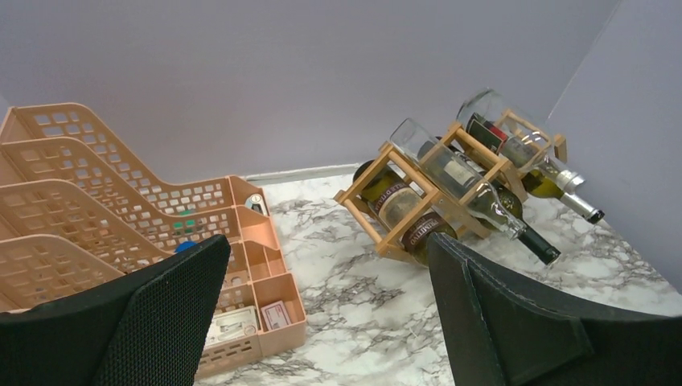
(1) what's the real distance the spot at (267, 342) to the spot at (254, 202)
[millimetres] Leave out the unit.
Solution: 304
(2) what's the real distance the spot at (388, 359) to the spot at (188, 155)
[millimetres] Leave out the unit.
Solution: 548
(3) what's the real distance the spot at (58, 162) to the spot at (297, 116)
[millimetres] Leave out the unit.
Solution: 412
(4) Range to the spot at (58, 162) (millimetres)? Leave out the unit.
Solution: 445
